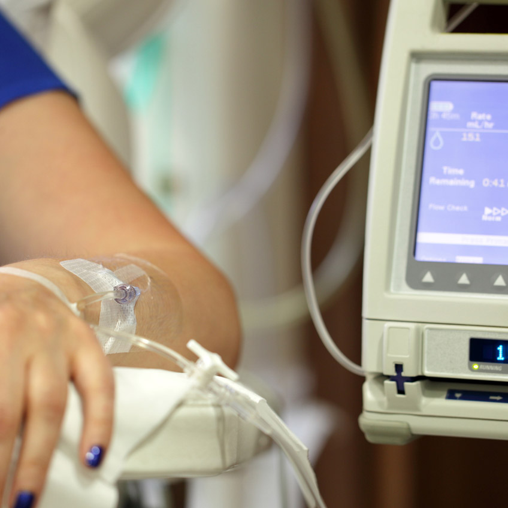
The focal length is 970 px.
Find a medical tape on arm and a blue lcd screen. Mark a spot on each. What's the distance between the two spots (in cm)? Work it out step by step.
Medical tape on arm: at (109, 307), depth ~ 50.9 cm
Blue lcd screen: at (492, 173), depth ~ 55.8 cm
Gap across the image ~ 22.4 cm
Depth gap = 55.8 - 50.9 = 4.9 cm
Distance = sqrt(gap across the image**2 + depth gap**2) = sqrt(22.4**2 + 4.9**2) = 22.9 cm
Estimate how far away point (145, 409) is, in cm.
44.8
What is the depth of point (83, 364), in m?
0.444
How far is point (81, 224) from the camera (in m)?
0.657
